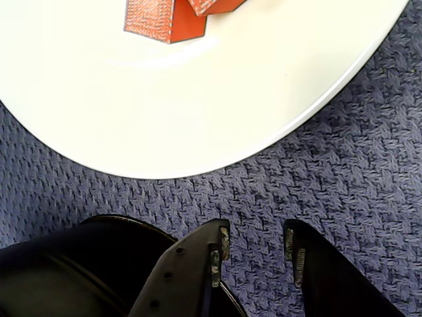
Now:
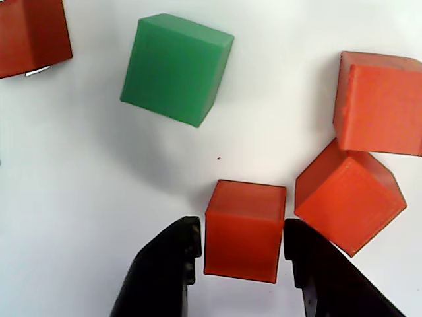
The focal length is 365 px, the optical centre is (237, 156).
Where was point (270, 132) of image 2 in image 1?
out of view
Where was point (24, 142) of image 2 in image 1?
out of view
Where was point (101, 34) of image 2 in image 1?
out of view
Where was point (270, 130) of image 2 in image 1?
out of view
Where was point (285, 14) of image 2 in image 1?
out of view
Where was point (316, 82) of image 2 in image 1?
out of view
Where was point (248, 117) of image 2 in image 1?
out of view
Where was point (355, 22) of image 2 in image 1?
out of view
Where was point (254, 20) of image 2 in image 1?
out of view
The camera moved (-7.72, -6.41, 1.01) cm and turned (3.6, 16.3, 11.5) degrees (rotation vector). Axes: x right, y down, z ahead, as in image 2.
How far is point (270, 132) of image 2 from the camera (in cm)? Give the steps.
Same point in image 1: out of view, so can't triangulate
Estimated depth ≈ 10.3 cm
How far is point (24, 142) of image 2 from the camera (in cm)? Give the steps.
Same point in image 1: out of view, so can't triangulate
Estimated depth ≈ 12.0 cm
